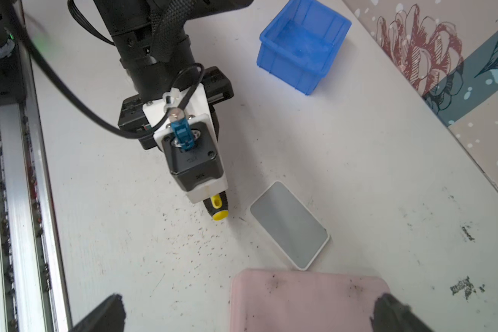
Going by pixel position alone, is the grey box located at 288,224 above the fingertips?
yes
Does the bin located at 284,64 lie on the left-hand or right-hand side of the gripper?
right
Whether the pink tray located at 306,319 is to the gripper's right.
yes
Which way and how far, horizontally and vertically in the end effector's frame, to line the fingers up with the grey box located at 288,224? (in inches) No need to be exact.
right: 2 in, then down: 5 in
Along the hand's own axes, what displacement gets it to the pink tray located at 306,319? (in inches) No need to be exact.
right: 2 in, then down: 7 in, then forward: 5 in
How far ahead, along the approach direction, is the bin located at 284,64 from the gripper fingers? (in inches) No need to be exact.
roughly 17 in
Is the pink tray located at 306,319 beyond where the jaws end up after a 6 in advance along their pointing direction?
no
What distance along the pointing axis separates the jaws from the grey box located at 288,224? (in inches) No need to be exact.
roughly 8 in
